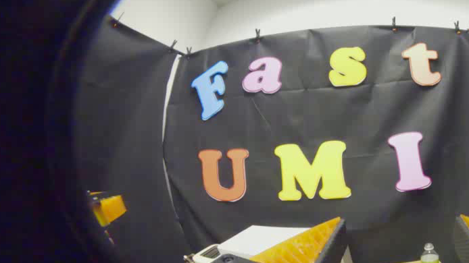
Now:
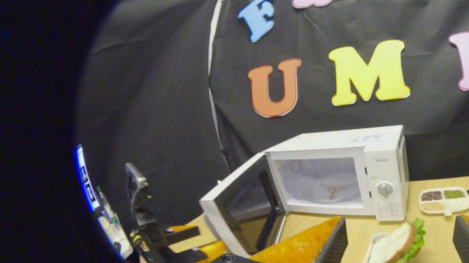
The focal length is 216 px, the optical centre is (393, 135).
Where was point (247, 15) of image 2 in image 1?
[199, 87]
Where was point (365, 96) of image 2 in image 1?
[310, 194]
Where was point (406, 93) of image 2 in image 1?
[347, 193]
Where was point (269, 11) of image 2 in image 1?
[221, 87]
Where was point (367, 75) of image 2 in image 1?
[311, 174]
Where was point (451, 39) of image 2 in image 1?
[390, 140]
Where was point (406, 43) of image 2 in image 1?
[347, 144]
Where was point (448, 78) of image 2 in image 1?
[386, 180]
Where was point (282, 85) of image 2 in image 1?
[231, 173]
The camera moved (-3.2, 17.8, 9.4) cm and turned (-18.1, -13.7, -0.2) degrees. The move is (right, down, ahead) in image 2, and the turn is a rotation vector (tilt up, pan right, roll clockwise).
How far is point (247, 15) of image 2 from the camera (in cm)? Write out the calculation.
Match in image 1: (199, 87)
Lens distortion: too large to triangulate
Depth by eye: about 77.0 cm
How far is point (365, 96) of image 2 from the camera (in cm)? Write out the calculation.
Match in image 1: (310, 194)
Lens distortion: too large to triangulate
Depth by eye: about 88.7 cm
